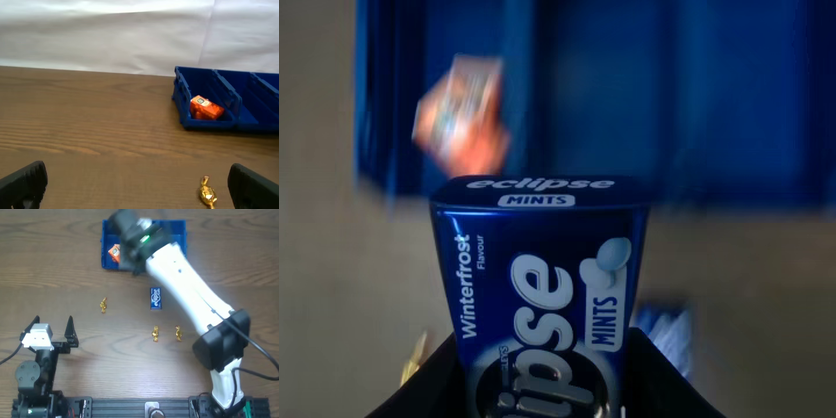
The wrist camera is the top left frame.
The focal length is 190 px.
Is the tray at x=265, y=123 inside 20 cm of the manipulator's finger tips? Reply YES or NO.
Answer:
NO
